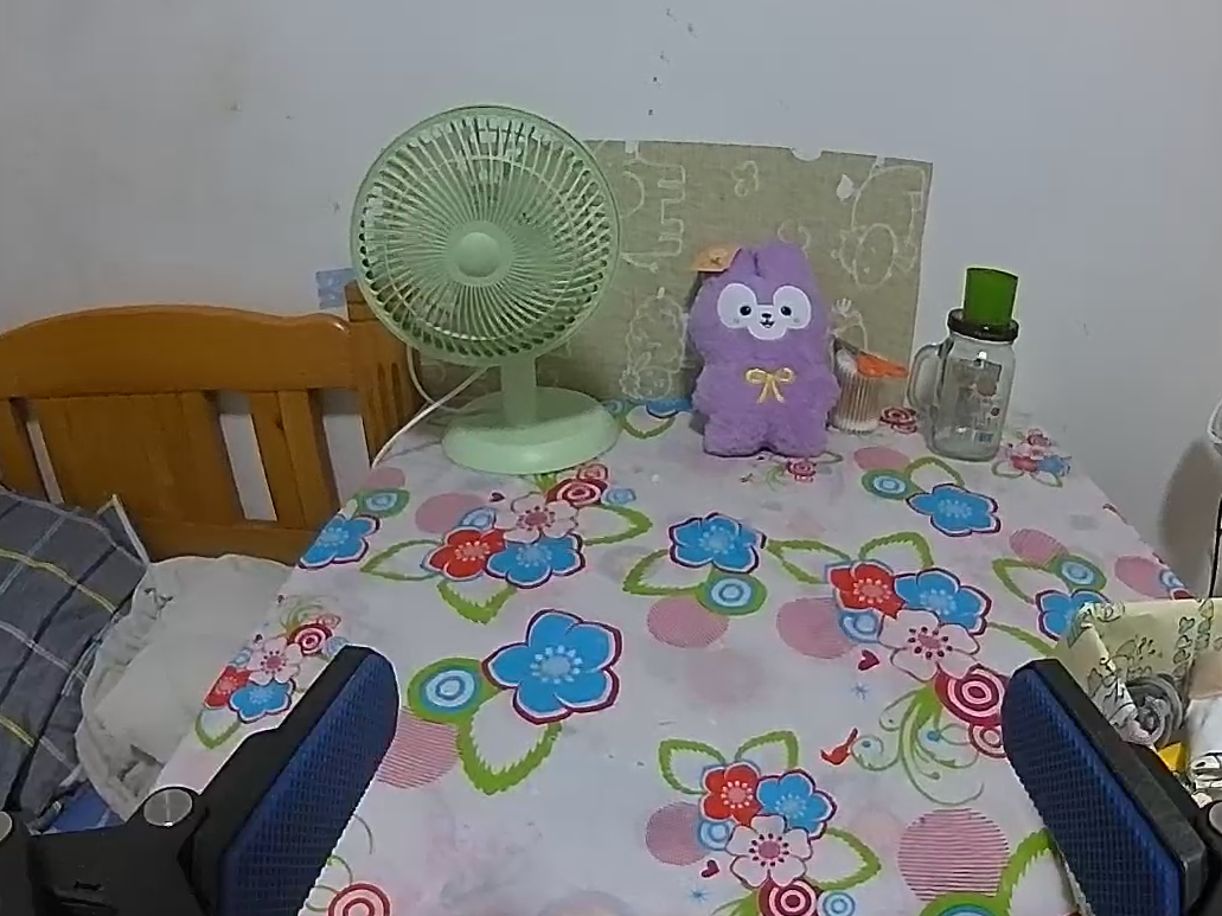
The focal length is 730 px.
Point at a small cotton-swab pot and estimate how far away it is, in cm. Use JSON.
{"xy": [861, 389], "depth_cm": 73.3}
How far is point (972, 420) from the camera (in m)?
0.685
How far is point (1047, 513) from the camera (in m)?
0.610
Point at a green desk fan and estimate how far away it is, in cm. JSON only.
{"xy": [499, 282], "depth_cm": 53.3}
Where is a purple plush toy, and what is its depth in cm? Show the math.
Location: (762, 353)
Opposite edges: (698, 355), (832, 346)
Apparent span = sqrt((832 - 698)^2 + (355 - 346)^2) = 134 px
Real span ≈ 13.1 cm
Distance from the camera = focal length * real span / apparent span = 730 * 13.1 / 134 = 71.4 cm
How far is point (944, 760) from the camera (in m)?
0.360
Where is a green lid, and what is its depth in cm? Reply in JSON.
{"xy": [990, 298], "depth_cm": 64.5}
